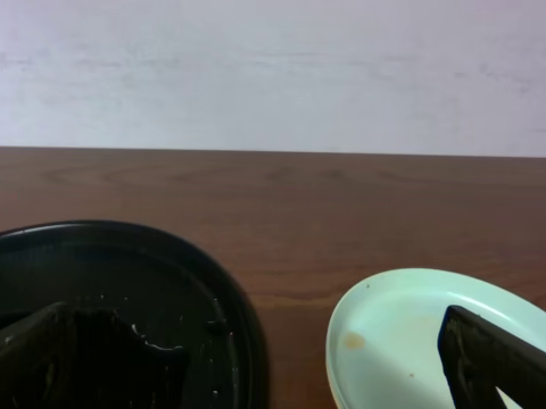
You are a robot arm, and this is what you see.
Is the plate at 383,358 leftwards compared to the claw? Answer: No
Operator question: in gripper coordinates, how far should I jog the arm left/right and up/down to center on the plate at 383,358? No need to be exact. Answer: Right: 0.09 m, down: 0.14 m
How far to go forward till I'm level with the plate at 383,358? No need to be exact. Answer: Roughly 0.12 m
